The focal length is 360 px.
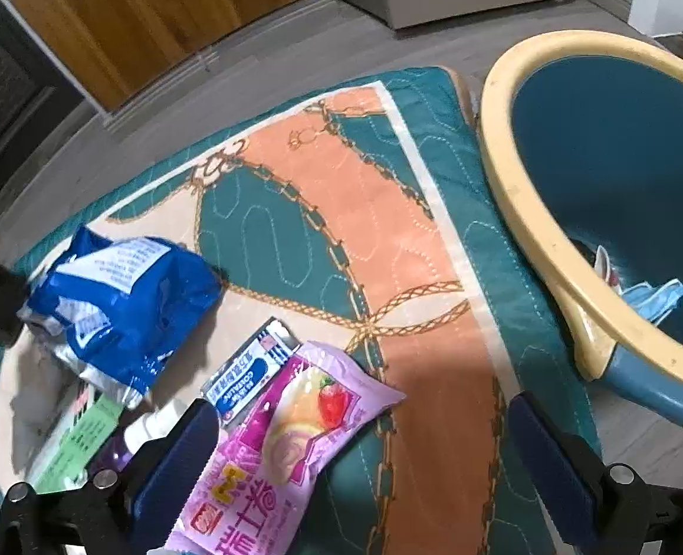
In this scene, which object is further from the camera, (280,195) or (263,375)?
(280,195)

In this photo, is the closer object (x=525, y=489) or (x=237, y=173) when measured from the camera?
(x=525, y=489)

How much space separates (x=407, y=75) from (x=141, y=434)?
27.5 centimetres

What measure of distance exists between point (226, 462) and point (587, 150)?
1.163 ft

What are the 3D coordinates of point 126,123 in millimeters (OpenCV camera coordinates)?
(-550, -398, 749)

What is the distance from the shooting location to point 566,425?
121 millimetres

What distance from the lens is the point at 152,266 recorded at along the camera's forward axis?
0.546 ft

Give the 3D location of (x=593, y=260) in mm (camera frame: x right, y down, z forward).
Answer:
(258, -21, 309)

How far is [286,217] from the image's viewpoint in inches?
8.14

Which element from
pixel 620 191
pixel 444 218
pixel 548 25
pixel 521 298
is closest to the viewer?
pixel 521 298

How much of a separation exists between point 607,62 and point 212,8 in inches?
31.00

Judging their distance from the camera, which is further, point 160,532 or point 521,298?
point 521,298

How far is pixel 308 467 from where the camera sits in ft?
0.411

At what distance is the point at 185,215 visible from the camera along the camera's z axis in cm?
23.5

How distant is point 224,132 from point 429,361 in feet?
0.724

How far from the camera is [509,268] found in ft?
0.501

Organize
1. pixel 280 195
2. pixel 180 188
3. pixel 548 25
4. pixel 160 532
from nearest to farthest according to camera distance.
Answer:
pixel 160 532 < pixel 280 195 < pixel 180 188 < pixel 548 25

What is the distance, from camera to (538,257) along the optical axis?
0.429ft

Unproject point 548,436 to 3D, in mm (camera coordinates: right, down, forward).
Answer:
(53, 41, 76)

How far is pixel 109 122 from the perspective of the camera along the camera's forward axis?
28.37 inches

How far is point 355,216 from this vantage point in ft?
0.628

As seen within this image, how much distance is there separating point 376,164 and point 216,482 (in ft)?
0.597

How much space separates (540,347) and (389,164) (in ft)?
0.408
